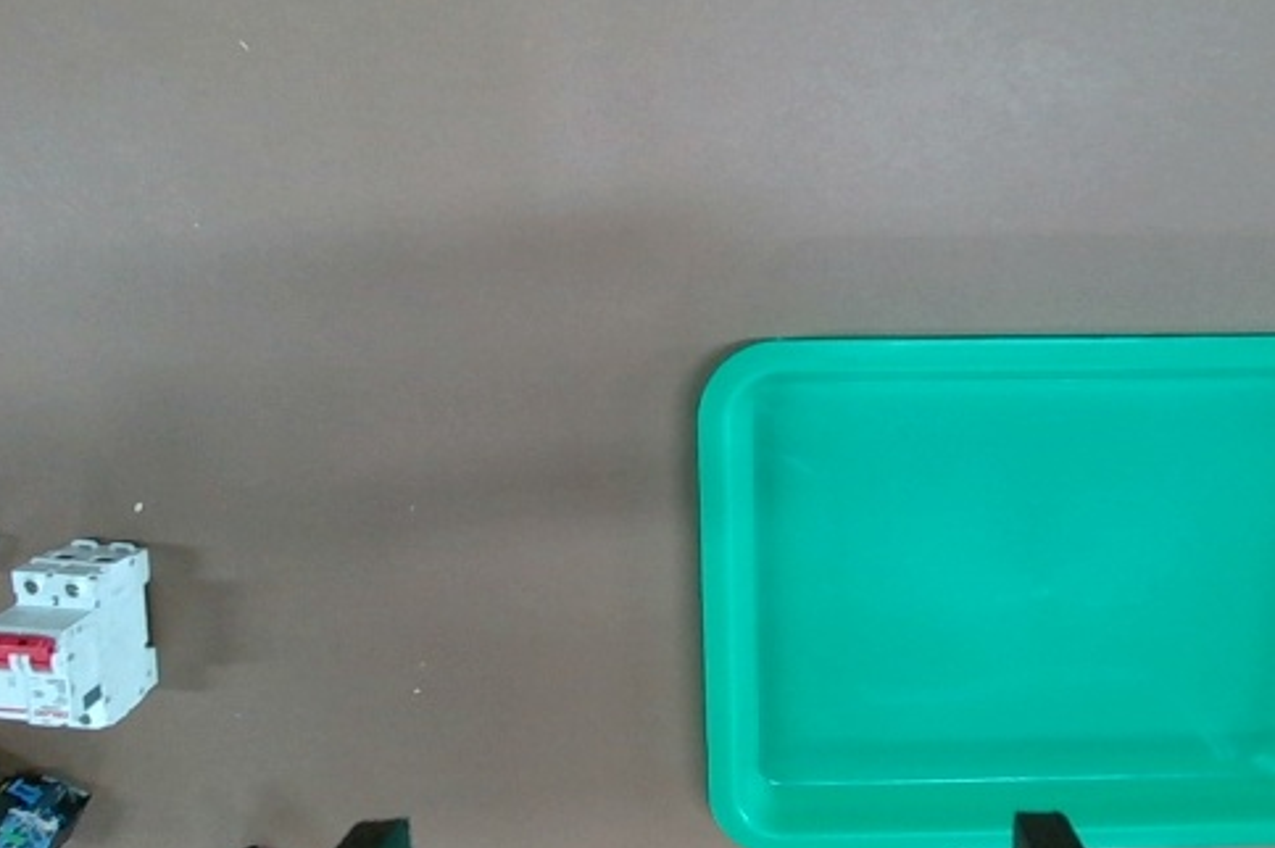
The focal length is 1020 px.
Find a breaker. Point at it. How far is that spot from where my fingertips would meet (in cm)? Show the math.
Where the fingertips would meet: pixel (713, 833), depth ≈ 16.4 cm
Breaker: pixel (69, 654), depth ≈ 43.9 cm
Forward = object depth - fingertip depth = 43.9 - 16.4 = 27.5 cm
Right of the fingertips ≈ -29.8 cm
Down from the fingertips ≈ 2.4 cm
Total distance = √(forward² + right² + down²) = √(27.5² + (-29.8)² + 2.4²) = 40.6 cm
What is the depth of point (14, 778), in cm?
51.1
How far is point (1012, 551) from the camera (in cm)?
49.9
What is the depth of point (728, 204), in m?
0.45
